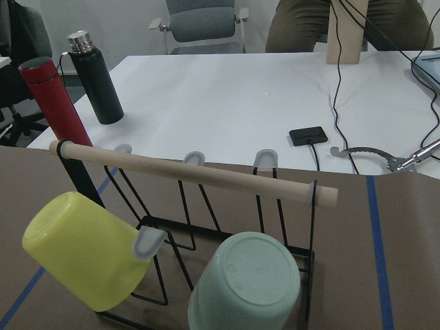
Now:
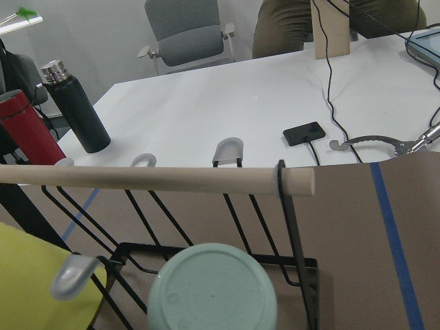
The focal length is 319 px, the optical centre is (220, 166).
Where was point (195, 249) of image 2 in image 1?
[245, 235]
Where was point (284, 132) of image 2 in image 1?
[290, 132]
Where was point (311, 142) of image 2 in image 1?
[314, 145]
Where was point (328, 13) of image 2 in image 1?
[345, 23]
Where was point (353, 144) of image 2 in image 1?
[351, 153]
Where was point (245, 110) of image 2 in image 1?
[255, 104]
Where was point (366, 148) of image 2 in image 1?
[362, 158]
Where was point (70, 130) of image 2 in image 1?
[85, 97]
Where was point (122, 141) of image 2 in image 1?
[135, 117]
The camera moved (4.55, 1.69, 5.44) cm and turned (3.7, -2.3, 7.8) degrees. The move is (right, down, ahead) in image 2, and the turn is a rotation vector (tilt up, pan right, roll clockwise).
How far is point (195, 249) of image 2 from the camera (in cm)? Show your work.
In image 1: (245, 235)
Lens distortion: small
Without the rotation = (245, 235) rotated by (-3.7, 2.3, -7.8) degrees = (269, 252)
Disparity in x = 269 - 195 = 74 px
Pixels from centre = 269 - 220 = 49 px
Depth = (focal length × move right - pixels from centre × move ahead) / disparity = (319 × 4.55 - 49 × 5.44) / 74 = (1451.45 - 266.56) / 74 = 1184.89 / 74 = 16.0 cm
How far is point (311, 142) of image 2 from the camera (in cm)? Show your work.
In image 1: (314, 145)
Lens distortion: small
Without the rotation = (314, 145) rotated by (-3.7, 2.3, -7.8) degrees = (325, 152)
Disparity in x = 325 - 311 = 14 px
Pixels from centre = 325 - 220 = 105 px
Depth = (focal length × move right - pixels from centre × move ahead) / disparity = (319 × 4.55 - 105 × 5.44) / 14 = (1451.45 - 571.2) / 14 = 880.25 / 14 = 62.9 cm
